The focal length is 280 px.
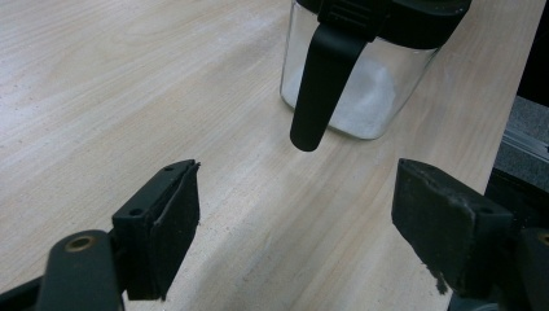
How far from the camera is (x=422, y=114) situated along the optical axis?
0.192 m

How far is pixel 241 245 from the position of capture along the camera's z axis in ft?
0.429

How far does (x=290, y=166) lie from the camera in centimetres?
15.9

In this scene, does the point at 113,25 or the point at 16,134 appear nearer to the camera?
the point at 16,134

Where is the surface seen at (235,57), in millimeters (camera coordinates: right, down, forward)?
(-28, -72, 208)

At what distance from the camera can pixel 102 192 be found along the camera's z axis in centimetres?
13.8

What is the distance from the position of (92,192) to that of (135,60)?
10.3cm

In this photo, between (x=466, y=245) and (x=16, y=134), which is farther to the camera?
(x=16, y=134)

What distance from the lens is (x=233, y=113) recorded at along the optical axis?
0.177m

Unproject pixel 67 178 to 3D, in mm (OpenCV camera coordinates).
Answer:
(-104, 12, 140)

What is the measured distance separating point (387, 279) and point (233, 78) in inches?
5.98

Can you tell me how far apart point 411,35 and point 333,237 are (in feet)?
0.313

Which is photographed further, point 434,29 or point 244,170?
point 244,170

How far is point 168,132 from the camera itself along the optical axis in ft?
0.535

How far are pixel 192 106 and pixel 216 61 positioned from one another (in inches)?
1.85

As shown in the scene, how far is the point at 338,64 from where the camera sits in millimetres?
106

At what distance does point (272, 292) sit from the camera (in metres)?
0.121

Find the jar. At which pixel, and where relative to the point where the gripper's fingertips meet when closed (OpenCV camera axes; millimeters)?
[363,78], offset (34, -45, 27)
